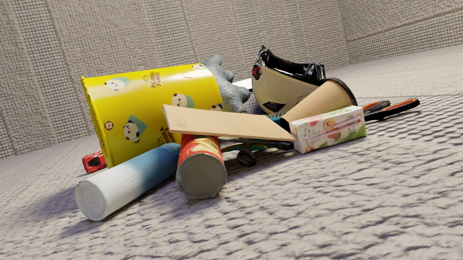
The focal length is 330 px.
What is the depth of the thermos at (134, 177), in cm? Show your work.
Edges: (76, 203), (178, 157)
Real size across the view ~ 19.1 cm
Size in the image = sqrt((178 - 76)**2 + (203 - 157)**2) = 112 px
Depth = focal length * real size / size in the image = 330 * 19.1 / 112 = 56.3 cm
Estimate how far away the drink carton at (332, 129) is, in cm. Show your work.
Edges: (293, 142), (365, 123)
Real size across the view ~ 12.7 cm
Size in the image = sqrt((365 - 293)**2 + (142 - 123)**2) = 74 px
Depth = focal length * real size / size in the image = 330 * 12.7 / 74 = 56.6 cm
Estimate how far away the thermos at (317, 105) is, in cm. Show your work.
Edges: (279, 121), (351, 91)
Real size across the view ~ 14.8 cm
Size in the image = sqrt((351 - 279)**2 + (121 - 91)**2) = 78 px
Depth = focal length * real size / size in the image = 330 * 14.8 / 78 = 62.6 cm
